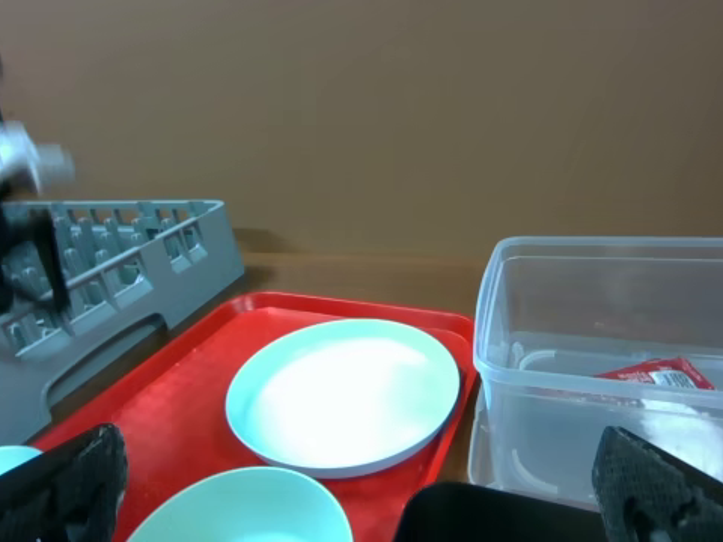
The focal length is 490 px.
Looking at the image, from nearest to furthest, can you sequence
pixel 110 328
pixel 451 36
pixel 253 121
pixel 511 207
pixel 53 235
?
1. pixel 53 235
2. pixel 110 328
3. pixel 451 36
4. pixel 511 207
5. pixel 253 121

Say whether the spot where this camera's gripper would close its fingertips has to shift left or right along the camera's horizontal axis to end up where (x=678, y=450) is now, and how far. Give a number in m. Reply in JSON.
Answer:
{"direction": "right", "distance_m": 0.152}

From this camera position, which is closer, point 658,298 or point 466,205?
point 658,298

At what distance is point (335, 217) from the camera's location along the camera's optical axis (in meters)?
0.662

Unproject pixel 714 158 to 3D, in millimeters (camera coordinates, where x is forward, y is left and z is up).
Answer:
(485, -353, 112)

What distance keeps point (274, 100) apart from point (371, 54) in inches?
5.49

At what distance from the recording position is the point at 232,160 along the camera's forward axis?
26.65 inches

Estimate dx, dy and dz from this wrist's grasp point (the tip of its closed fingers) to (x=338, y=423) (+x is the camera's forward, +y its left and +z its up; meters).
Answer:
(0.274, 0.017, -0.081)

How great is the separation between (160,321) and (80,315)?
89 millimetres

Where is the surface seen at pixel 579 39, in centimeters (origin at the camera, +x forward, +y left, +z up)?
(48.0, -21.5, 22.9)

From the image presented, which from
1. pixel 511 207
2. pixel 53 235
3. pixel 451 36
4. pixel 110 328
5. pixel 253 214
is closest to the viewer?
pixel 53 235

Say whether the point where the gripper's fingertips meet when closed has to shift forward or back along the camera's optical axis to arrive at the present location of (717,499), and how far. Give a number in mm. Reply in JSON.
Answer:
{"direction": "back", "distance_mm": 29}

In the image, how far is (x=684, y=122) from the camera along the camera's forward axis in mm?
480

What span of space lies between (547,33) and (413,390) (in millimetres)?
376

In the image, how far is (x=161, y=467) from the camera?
35.2 centimetres

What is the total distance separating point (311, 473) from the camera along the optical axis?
1.055ft

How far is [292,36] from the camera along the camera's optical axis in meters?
0.575

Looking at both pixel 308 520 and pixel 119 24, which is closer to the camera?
pixel 308 520

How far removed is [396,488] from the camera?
31.2cm

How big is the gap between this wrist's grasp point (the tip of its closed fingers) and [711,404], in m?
0.196

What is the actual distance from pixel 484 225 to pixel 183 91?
1.436 feet

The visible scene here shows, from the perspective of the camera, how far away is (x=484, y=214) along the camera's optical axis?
59.0cm

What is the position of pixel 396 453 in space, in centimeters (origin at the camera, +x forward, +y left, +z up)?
(31.9, -2.3, -11.9)

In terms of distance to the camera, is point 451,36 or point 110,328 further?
point 451,36

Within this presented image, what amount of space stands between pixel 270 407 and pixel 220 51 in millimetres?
457

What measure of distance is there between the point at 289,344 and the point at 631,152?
1.317ft

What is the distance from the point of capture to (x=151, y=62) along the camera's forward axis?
2.147 feet
